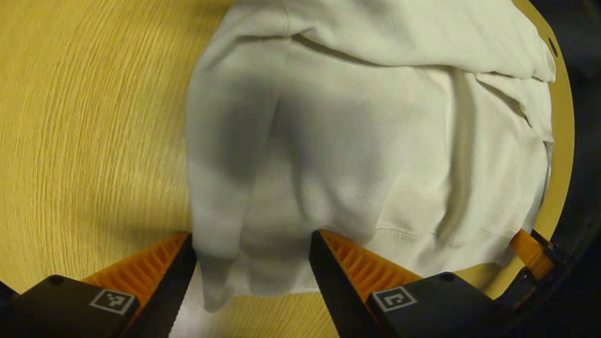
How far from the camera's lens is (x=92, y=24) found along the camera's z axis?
3.90 inches

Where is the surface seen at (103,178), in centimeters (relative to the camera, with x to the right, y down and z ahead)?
(-12.4, 1.2, 12.5)

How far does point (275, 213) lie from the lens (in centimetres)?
14.4

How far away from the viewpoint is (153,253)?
0.107m

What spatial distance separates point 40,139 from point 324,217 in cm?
20.8

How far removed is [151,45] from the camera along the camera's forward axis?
0.381 feet

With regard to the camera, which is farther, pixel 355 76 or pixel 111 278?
pixel 355 76

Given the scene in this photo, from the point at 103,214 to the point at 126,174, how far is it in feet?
0.134

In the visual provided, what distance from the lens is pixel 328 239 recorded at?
14.3cm

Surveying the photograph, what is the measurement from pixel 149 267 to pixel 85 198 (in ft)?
0.284

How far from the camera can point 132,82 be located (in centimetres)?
11.8

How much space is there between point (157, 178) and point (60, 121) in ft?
0.286

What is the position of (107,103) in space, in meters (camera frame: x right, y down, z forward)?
(-0.118, -0.043, 0.117)

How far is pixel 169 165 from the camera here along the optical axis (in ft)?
0.443

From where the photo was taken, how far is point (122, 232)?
135mm

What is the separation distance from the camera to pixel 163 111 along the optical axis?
12.8 cm

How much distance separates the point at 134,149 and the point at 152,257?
0.075 m

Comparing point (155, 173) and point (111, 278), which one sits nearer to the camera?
point (111, 278)

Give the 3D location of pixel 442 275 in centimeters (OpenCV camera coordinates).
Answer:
(6.1, 5.2, 8.4)

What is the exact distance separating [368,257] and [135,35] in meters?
0.203

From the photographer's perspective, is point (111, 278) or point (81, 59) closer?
point (111, 278)
